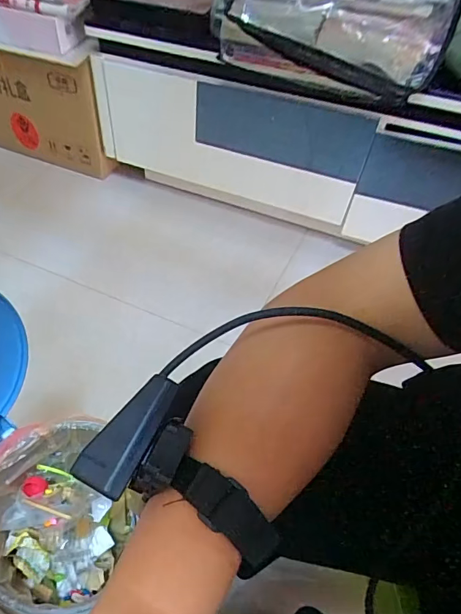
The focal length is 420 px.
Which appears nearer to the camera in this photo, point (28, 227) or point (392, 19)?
point (392, 19)

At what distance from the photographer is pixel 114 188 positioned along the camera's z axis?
4.114ft

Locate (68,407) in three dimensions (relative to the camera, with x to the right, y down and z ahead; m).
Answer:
(-0.345, 0.218, 0.836)

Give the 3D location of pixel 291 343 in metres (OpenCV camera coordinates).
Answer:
(0.034, 0.025, 0.258)

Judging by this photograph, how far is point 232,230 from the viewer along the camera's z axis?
1.197 metres

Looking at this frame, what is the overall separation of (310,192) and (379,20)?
320 mm

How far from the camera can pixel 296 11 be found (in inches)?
33.39

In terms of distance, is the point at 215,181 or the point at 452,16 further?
the point at 215,181

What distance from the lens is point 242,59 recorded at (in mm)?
924

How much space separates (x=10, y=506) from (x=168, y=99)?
927mm

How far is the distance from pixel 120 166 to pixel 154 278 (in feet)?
1.286

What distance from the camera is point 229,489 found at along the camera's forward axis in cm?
20.4

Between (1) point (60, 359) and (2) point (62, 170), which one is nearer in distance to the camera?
(1) point (60, 359)

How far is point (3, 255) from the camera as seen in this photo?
1.061m

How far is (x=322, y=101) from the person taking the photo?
36.42 inches

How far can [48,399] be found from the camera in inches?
32.48

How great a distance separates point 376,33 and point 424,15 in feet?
0.254

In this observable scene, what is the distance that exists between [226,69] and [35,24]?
452 mm

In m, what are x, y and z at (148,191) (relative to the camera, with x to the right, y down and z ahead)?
(-0.239, -0.298, 1.240)

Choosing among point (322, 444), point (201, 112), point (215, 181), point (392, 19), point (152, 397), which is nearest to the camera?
point (152, 397)

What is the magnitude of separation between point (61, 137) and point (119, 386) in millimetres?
754

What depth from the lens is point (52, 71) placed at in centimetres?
108.4

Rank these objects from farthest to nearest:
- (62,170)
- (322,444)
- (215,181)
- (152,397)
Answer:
1. (62,170)
2. (215,181)
3. (322,444)
4. (152,397)
